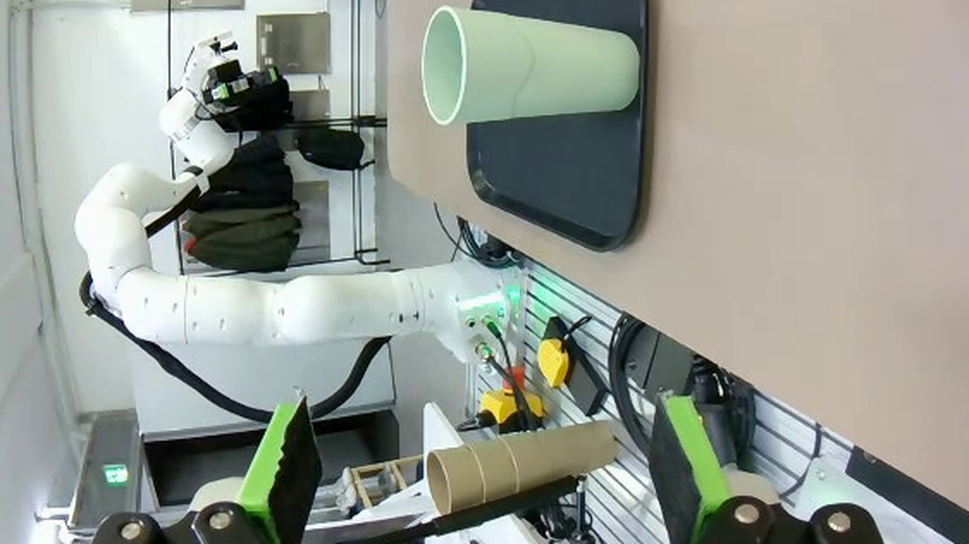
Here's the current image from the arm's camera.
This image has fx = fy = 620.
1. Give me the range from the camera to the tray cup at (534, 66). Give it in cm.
around 42.6 centimeters
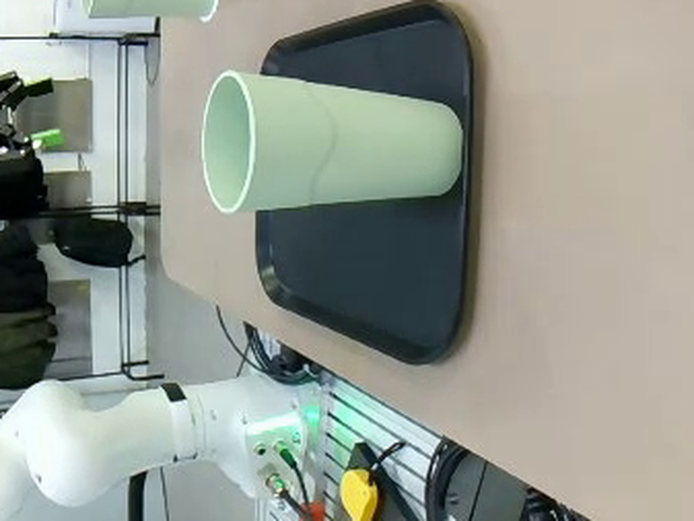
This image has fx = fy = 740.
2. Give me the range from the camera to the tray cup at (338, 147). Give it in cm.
around 42.7 centimeters
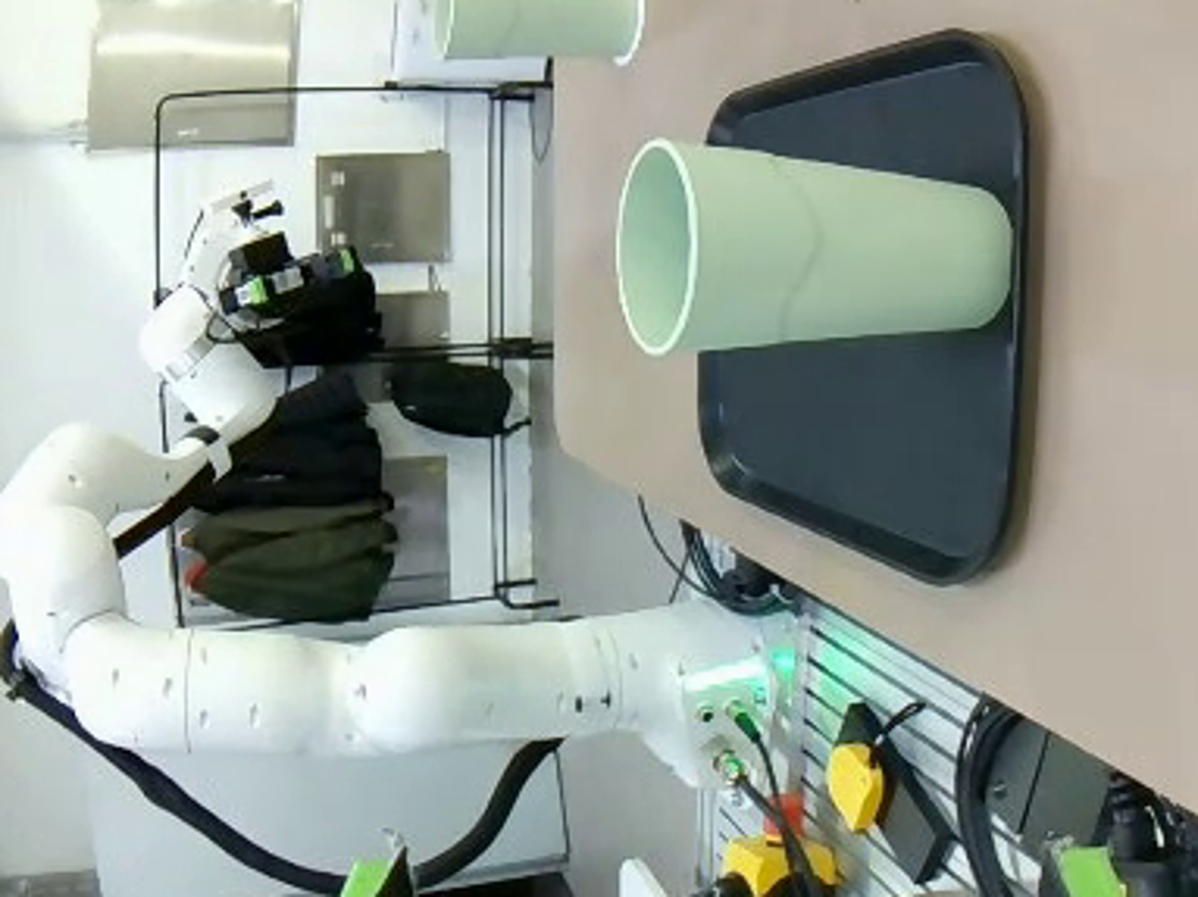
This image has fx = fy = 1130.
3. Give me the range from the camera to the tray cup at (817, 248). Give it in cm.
around 42.5 centimeters
